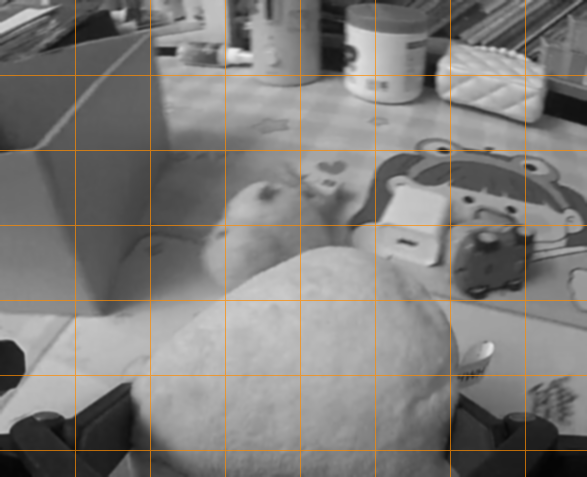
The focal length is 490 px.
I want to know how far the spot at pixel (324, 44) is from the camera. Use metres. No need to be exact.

0.61 meters.

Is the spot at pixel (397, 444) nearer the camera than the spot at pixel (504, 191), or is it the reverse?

The spot at pixel (397, 444).

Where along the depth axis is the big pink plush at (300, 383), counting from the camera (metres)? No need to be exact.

0.10 meters.

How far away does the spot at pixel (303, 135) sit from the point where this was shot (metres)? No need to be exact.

0.47 meters.

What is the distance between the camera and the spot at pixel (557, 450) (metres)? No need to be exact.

0.08 meters.

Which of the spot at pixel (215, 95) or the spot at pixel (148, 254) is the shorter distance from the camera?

The spot at pixel (148, 254).

